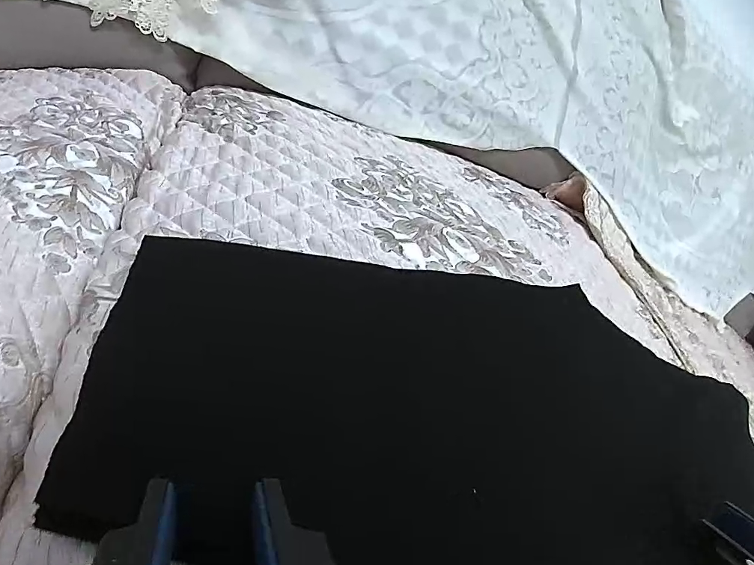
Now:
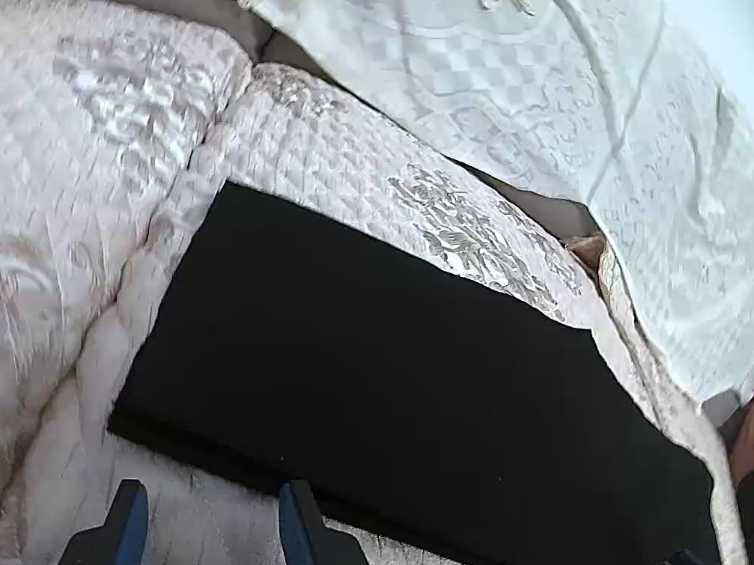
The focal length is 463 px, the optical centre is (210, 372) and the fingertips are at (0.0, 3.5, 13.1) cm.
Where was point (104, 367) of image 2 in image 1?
[37, 461]
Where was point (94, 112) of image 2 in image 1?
[15, 198]
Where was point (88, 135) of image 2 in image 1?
[9, 224]
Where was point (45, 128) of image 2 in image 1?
out of view
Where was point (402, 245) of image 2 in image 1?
[347, 252]
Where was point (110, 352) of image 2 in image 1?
[42, 445]
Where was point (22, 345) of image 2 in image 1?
out of view
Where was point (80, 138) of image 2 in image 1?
[0, 230]
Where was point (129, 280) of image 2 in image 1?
[61, 364]
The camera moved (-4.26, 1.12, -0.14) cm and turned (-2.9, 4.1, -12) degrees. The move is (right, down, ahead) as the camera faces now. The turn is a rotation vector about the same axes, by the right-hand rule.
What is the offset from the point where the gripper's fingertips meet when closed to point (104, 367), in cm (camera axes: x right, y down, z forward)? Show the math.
Same point in image 1: (37, 461)
Lens distortion: small
Corrected for the turn = (37, 461) rotated by (2.9, -4.1, 12) degrees = (-13, 397)
Parallax in x = -13 - 104 = -117 px
Pixels from centre = -13 - 210 = -223 px
Depth = (focal length * move right - pixels from centre * move ahead) / parallax = (463 * (-4.26) - (-223) * (-0.14)) / (-117) = (-1972.38 - 31.22) / (-117) = -2003.6 / (-117) = 17.1 cm
Right of the camera = (x - centre x) * depth / focal length = (104 - 210) * 17.1 / 463 = -3.9 cm
Down from the camera = (y - centre y) * depth / focal length = (367 - 372) * 17.1 / 463 = -0.2 cm
Offset = (right, down, depth) - fingertips = (-3.9, -0.2, 17.1) - (0.0, 3.5, 13.1) = (-3.9, -3.7, 4.0) cm
Between the fingers? no
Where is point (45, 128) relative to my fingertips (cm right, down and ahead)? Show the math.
Same point in image 1: out of view, so can't triangulate
Depth by eye ~ 21.1 cm
Right of the camera ~ -8.8 cm
Down from the camera ~ -13.0 cm
Offset = (right, down, depth) - fingertips = (-8.8, -13.0, 21.1) - (0.0, 3.5, 13.1) = (-8.8, -16.5, 8.0) cm
Between the fingers? no
